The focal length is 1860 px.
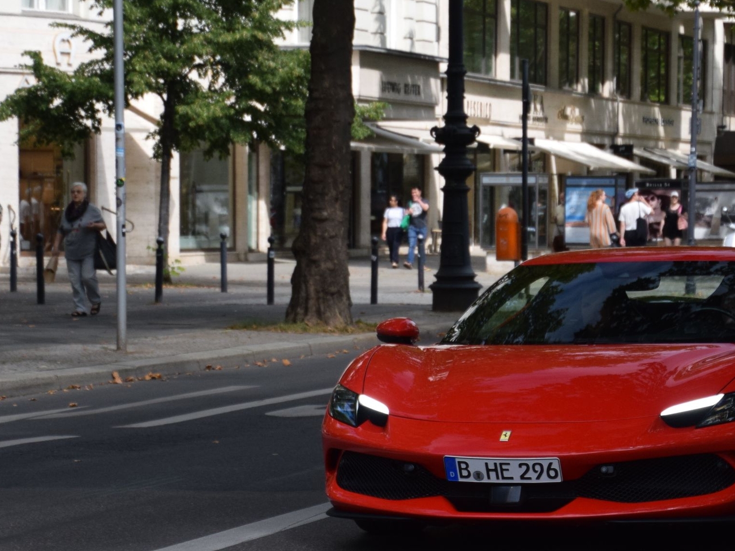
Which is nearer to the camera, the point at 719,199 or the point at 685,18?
the point at 719,199

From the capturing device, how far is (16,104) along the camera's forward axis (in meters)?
31.0

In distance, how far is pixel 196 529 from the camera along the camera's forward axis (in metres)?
8.37

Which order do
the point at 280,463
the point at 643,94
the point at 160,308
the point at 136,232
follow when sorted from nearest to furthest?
the point at 280,463 → the point at 160,308 → the point at 136,232 → the point at 643,94

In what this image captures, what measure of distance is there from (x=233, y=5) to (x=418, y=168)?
17.2m

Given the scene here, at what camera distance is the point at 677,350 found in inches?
306

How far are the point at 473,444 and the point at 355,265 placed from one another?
1426 inches

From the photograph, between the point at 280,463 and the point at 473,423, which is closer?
the point at 473,423

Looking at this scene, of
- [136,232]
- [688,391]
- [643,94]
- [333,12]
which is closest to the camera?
[688,391]

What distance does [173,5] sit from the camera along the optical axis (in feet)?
103

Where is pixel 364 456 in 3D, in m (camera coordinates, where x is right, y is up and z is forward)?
(-0.01, -0.74, 7.63)

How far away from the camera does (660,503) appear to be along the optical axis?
719 centimetres

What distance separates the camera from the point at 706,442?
281 inches

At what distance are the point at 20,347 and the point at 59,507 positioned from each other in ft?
32.6

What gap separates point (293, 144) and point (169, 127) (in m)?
2.14

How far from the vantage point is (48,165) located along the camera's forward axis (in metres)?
38.4

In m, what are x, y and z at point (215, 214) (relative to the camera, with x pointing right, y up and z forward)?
(-3.43, 1.37, 42.30)

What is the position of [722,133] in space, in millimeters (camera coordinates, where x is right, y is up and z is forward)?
(13074, 5226, 68342)

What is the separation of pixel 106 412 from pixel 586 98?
45.1 meters

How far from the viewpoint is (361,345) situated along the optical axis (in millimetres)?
20436

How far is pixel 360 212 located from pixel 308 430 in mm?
34132

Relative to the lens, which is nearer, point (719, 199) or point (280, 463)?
point (280, 463)

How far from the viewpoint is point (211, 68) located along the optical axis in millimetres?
32246
